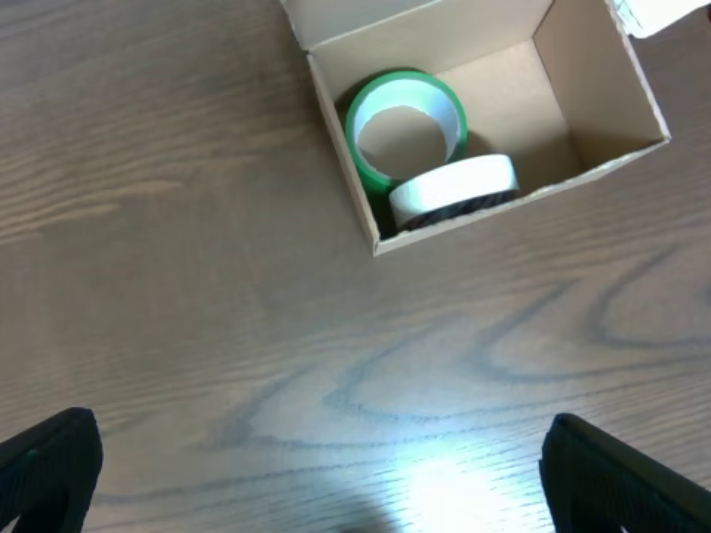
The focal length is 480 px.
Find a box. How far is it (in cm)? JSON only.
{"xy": [532, 58], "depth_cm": 40.0}
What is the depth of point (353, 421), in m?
0.39
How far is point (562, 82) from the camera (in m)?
0.38
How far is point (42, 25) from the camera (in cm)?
44.9
